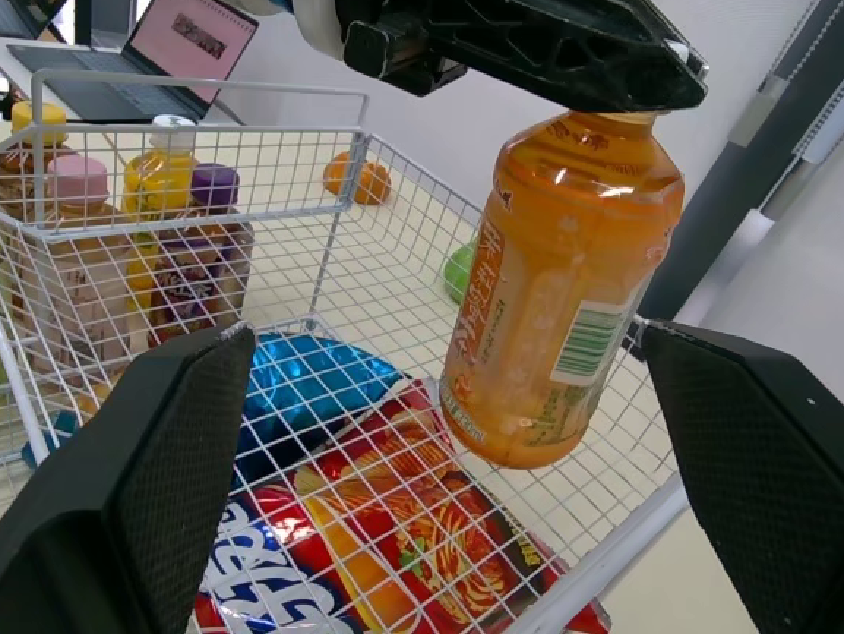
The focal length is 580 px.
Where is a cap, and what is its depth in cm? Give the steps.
Position in the image: (78, 176)
Edge pixels: (78, 155), (78, 202)
Apparent span = 202 − 155 = 47 px
Real span ≈ 2.4 cm
Distance from the camera = focal length × real span ÷ apparent span = 580 × 2.4 ÷ 47 = 29.6 cm
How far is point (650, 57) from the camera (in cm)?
12.9
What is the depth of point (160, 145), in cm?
34.8
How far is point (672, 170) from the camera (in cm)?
16.5
